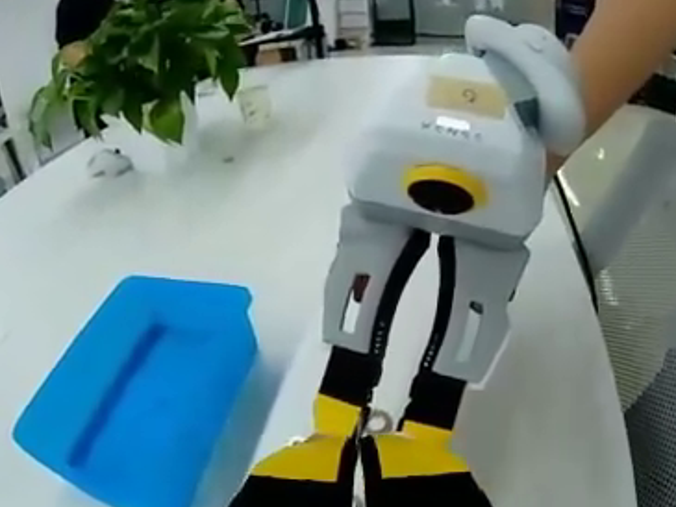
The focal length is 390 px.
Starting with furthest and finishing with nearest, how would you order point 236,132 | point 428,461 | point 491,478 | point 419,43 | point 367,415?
point 419,43 > point 236,132 > point 491,478 > point 367,415 > point 428,461

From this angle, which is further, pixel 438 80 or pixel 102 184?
pixel 102 184

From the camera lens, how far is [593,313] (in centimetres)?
26.9

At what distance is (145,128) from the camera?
20.62 inches

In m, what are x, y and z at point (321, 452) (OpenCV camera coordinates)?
(-0.005, 0.054, 0.096)

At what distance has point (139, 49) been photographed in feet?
1.425

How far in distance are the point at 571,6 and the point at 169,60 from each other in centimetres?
654.3

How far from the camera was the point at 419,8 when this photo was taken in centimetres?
537.2

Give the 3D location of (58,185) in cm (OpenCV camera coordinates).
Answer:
(-61.4, -14.9, 68.8)

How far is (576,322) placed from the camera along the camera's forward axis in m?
0.264

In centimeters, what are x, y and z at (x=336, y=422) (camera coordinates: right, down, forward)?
(-0.1, 7.1, 15.3)

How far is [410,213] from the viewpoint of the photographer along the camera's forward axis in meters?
0.147

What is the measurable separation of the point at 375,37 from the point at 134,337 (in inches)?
264.28

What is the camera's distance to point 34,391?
25.1 centimetres

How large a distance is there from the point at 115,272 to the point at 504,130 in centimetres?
41.3

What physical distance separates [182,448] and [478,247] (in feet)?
0.596

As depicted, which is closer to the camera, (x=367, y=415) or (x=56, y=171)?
(x=367, y=415)

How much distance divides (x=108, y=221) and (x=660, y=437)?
0.667 m

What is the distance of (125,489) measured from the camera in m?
0.186

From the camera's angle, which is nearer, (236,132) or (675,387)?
(675,387)

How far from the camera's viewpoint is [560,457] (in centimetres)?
18.1

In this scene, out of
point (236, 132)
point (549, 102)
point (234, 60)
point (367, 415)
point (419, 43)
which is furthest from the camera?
point (419, 43)

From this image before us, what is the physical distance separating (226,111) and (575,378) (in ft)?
3.113
